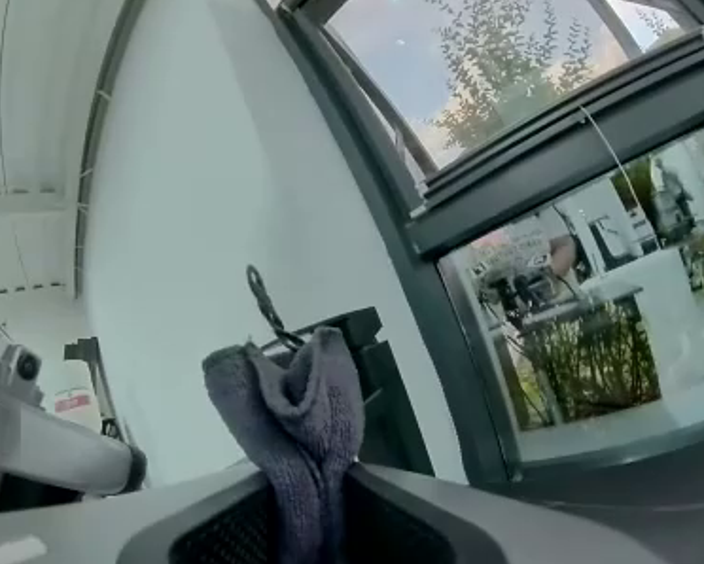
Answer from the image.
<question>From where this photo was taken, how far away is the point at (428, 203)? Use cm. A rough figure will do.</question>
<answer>53 cm from the camera.</answer>
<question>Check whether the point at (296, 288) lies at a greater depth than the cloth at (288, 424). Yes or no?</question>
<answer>yes</answer>
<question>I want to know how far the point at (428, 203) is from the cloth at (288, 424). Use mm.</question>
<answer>approx 515 mm</answer>
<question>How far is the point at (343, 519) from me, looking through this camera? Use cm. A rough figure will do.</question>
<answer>Around 8 cm.</answer>
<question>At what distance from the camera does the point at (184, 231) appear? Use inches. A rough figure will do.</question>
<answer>22 in or so.</answer>
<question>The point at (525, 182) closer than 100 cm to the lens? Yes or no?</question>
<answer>yes</answer>
